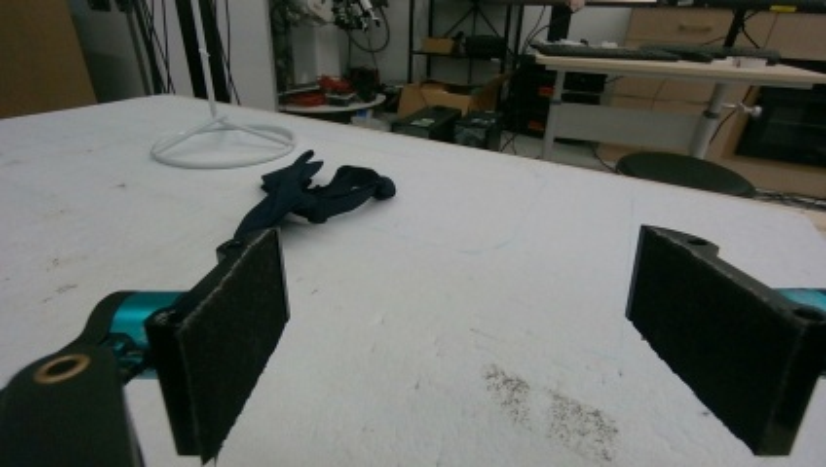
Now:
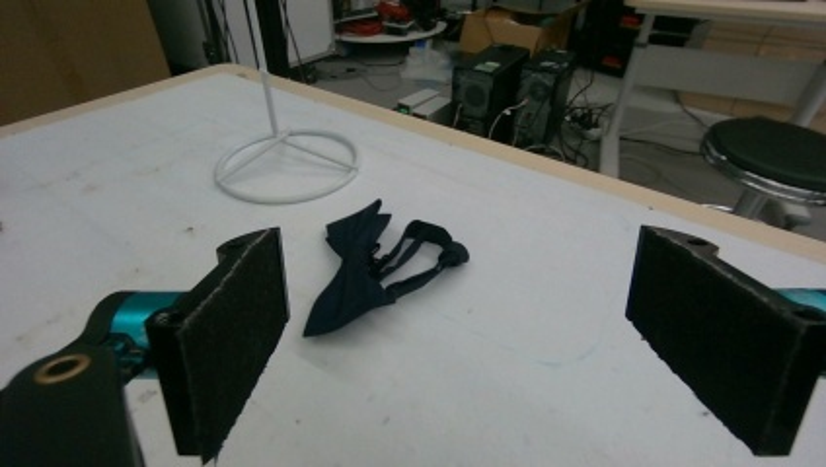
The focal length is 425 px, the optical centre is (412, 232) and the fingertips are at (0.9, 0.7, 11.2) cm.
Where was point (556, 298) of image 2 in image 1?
[475, 215]
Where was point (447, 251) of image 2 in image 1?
[375, 184]
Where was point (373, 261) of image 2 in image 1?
[304, 191]
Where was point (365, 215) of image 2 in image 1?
[298, 163]
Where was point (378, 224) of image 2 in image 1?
[311, 168]
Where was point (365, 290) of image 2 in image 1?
[292, 201]
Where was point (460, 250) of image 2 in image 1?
[388, 183]
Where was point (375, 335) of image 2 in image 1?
[306, 241]
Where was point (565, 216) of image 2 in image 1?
[484, 170]
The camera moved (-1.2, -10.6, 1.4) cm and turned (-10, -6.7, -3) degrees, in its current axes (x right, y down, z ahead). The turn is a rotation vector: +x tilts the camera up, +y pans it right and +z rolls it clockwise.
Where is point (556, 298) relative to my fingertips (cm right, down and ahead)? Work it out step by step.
In image 1: (475, 215)
Lens distortion: small
With the camera's turn undone = (475, 215) rotated by (10, 6.7, 3) degrees = (532, 143)
Disparity in y = 143 − 298 = -155 px
Pixels from centre = 143 − 232 = -89 px
Depth = (focal length × move down − pixels from centre × move ahead) ÷ disparity = (425 × (-10.6) − (-89) × 1.4) ÷ (-155) = (-4505 − (-124.6)) ÷ (-155) = -4380.4 ÷ (-155) = 28.3 cm
Right of the camera = (x − centre x) × depth ÷ focal length = (556 − 412) × 28.3 ÷ 425 = 9.6 cm
Down from the camera = (y − centre y) × depth ÷ focal length = (298 − 232) × 28.3 ÷ 425 = 4.4 cm
Offset = (right, down, depth) − fingertips = (9.6, 4.4, 28.3) − (0.9, 0.7, 11.2) = (8.7, 3.7, 17.1) cm
Between the fingers? no
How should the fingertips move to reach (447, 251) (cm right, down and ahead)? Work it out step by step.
In image 1: (375, 184)
Lens distortion: small
With the camera's turn undone = (375, 184) rotated by (10, 6.7, 3) degrees = (429, 106)
Disparity in y = 106 − 251 = -145 px
Pixels from centre = 106 − 232 = -126 px
Depth = (focal length × move down − pixels from centre × move ahead) ÷ disparity = (425 × (-10.6) − (-126) × 1.4) ÷ (-145) = (-4505 − (-176.4)) ÷ (-145) = -4328.6 ÷ (-145) = 29.9 cm
Right of the camera = (x − centre x) × depth ÷ focal length = (447 − 412) × 29.9 ÷ 425 = 2.5 cm
Down from the camera = (y − centre y) × depth ÷ focal length = (251 − 232) × 29.9 ÷ 425 = 1.3 cm
Offset = (right, down, depth) − fingertips = (2.5, 1.3, 29.9) − (0.9, 0.7, 11.2) = (1.6, 0.6, 18.7) cm
Between the fingers? no
